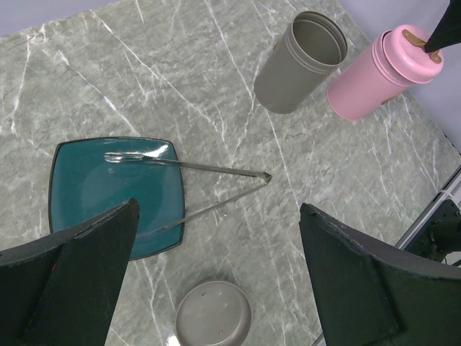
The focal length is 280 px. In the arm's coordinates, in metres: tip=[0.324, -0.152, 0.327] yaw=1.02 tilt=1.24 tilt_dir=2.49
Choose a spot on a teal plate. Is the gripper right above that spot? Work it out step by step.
Teal plate: pixel (88, 185)
Where the gripper would land: (168, 251)
Gap right in the image ~ -0.125 m
Gap up in the image ~ 0.087 m
Image right, in the arm's axes = (cos(yaw), sin(yaw)) = (cos(1.02), sin(1.02)) = (0.523, 0.852)
Image up, in the arm's axes = (-sin(yaw), cos(yaw)) = (-0.852, 0.523)
Move = gap right * image right + gap up * image up = -0.125 * (0.523, 0.852) + 0.087 * (-0.852, 0.523) = (-0.139, -0.061) m
New position = tip + move = (0.324, -0.152) + (-0.139, -0.061) = (0.185, -0.213) m
Distance to move = sqrt((-0.139)**2 + (-0.061)**2) = 0.152 m
Lined up (within 0.02 m)? 0.152 >= 0.02, so no
